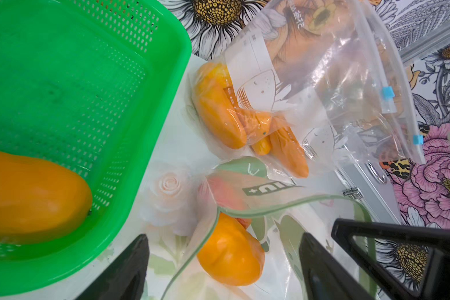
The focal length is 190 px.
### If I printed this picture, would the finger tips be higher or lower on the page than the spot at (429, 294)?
Higher.

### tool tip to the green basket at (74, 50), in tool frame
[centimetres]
24 centimeters left, 6 centimeters up and 26 centimeters forward.

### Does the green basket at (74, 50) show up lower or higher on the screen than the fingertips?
Higher.

